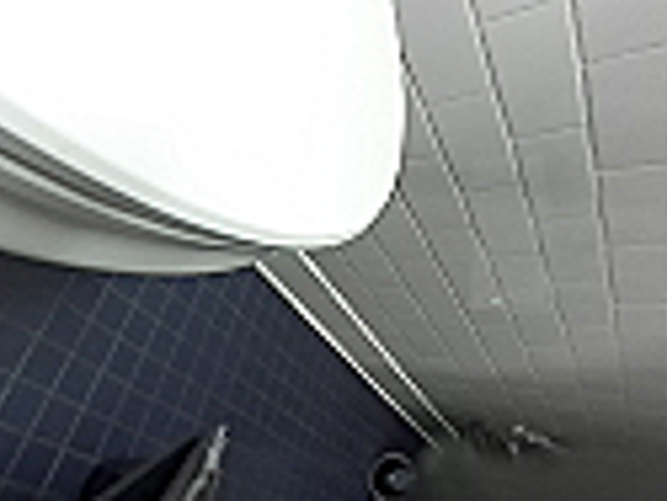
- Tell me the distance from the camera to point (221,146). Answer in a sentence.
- Point (221,146) is at a depth of 18.6 cm.
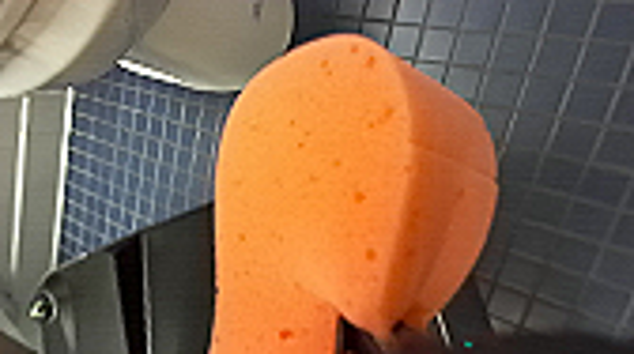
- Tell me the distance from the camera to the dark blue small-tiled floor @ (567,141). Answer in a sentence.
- The dark blue small-tiled floor @ (567,141) is at a depth of 45.1 cm.
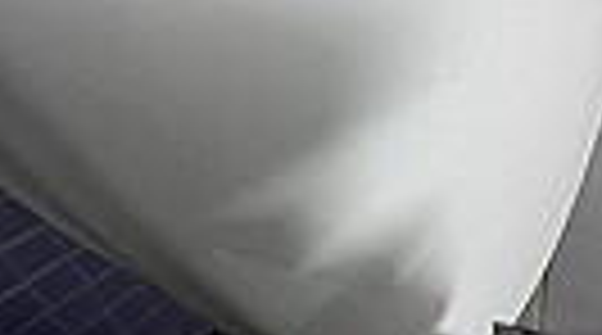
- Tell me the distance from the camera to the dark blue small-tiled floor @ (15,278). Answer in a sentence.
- The dark blue small-tiled floor @ (15,278) is at a depth of 45.2 cm.
